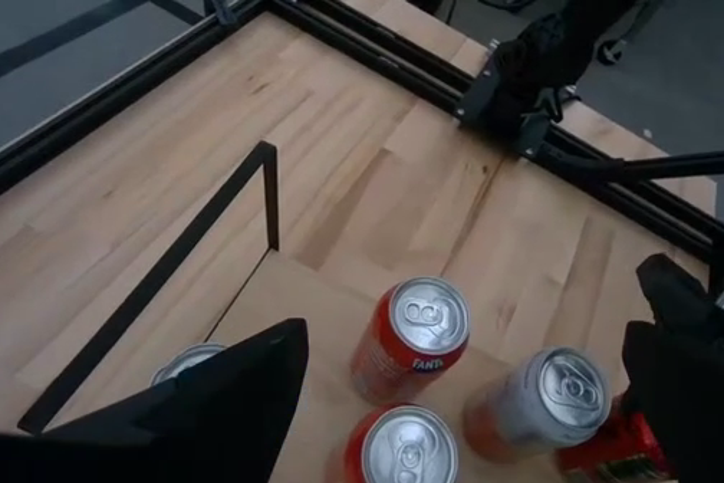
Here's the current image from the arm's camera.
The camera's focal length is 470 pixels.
(1) Which sideways direction is away from the red can @ x=411, y=347 for the gripper, left or right?
Solution: Right
(2) Horizontally, is the gripper to the left or right of the orange can @ x=391, y=467 in the frame?
Solution: Right
(3) Which way, up or down in the image, would the red can @ x=411, y=347 have to slide to end up at the orange can @ x=391, y=467?
Solution: Down
